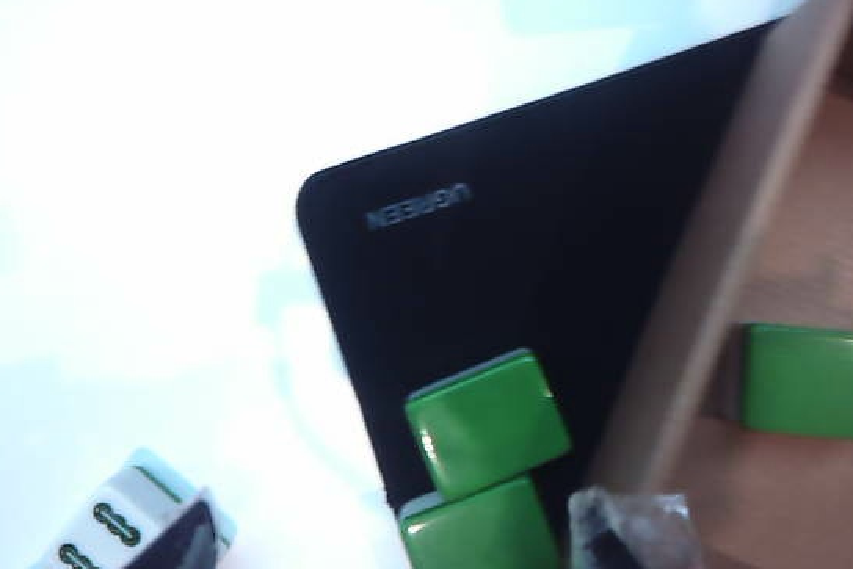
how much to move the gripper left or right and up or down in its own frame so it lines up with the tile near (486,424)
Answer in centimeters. Right 1.5 centimeters, then down 7.4 centimeters
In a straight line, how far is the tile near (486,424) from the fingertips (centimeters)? 12.5 centimeters
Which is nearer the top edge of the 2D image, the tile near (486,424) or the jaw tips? The tile near (486,424)
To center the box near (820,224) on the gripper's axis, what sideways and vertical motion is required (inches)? Right 5.0 inches, then down 1.2 inches
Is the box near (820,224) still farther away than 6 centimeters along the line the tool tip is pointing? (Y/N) Y
